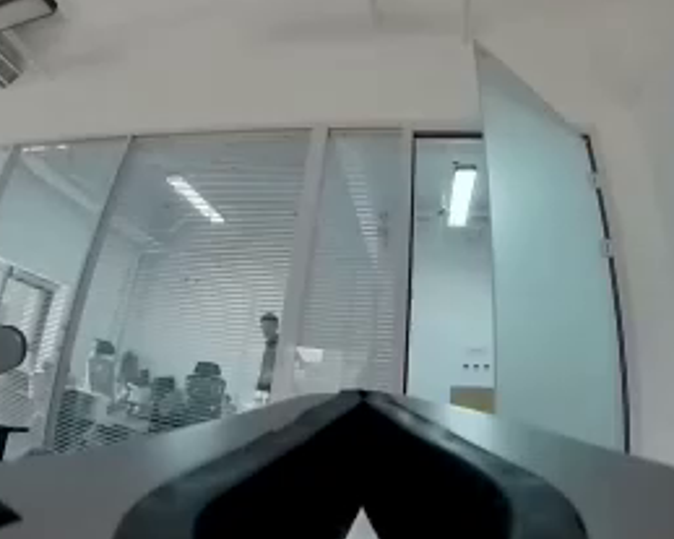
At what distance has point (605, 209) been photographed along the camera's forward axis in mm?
1525

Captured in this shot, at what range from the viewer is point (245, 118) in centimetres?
202.9

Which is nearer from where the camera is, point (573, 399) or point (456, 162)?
point (573, 399)

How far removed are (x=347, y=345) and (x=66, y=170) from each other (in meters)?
2.086

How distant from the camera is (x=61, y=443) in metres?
1.730

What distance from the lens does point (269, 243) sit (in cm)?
179.6

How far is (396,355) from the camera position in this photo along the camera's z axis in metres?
1.547

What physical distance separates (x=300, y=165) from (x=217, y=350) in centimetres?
94.2

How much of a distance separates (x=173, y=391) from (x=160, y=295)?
1.478 ft

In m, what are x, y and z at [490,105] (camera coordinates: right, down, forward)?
(0.502, -0.527, 1.144)

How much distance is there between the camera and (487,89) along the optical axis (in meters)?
1.163

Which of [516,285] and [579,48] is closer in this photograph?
[516,285]

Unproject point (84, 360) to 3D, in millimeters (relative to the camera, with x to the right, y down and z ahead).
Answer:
(-1250, 484, 1828)

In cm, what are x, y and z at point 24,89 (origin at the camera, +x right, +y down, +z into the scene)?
(-266.3, -137.1, 263.2)

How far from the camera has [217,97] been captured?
2.119 meters

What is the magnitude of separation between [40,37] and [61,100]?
4.140 ft

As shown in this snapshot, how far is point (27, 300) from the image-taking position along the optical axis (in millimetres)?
2002

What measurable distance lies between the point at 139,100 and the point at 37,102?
1.115 m

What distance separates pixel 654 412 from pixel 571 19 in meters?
2.223

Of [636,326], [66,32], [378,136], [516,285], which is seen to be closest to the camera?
[516,285]

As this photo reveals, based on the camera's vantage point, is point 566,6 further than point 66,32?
No

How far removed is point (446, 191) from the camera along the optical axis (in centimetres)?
173.0

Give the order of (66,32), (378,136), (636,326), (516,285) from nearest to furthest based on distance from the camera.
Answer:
(516,285)
(636,326)
(378,136)
(66,32)
